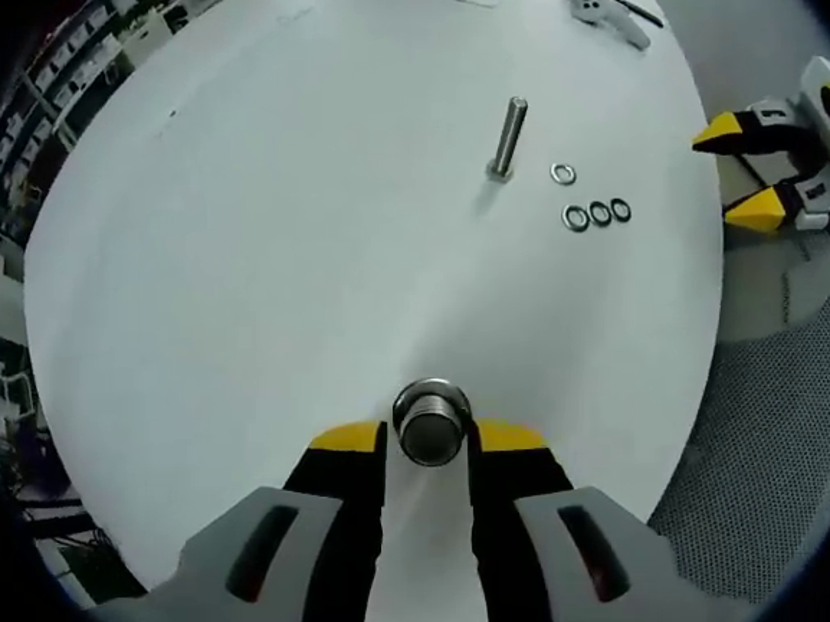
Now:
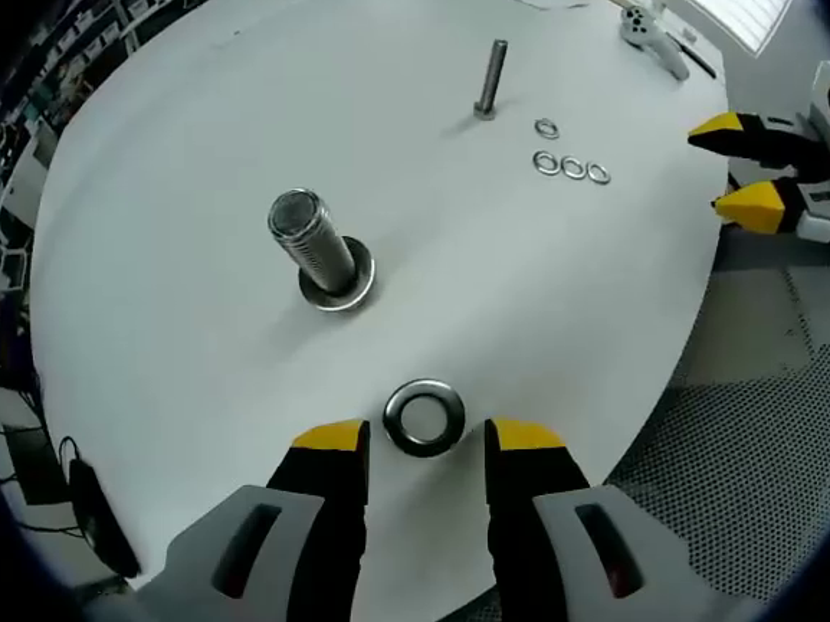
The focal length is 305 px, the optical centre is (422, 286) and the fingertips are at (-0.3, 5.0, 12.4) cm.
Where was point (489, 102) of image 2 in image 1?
[506, 162]
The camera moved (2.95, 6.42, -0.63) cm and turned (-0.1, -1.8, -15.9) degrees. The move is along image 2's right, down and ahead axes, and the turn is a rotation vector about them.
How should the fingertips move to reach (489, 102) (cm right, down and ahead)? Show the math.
In image 1: (506, 162)
Lens distortion: too large to triangulate
Estimated depth ≈ 17.1 cm
Right of the camera ≈ 4.5 cm
Down from the camera ≈ -12.1 cm
From the fingertips = (right, down, depth) - fingertips = (4.5, -12.1, 17.1) - (-0.3, 5.0, 12.4) = (4.8, -17.1, 4.7) cm
If I closed now, would that point be between the fingertips? no
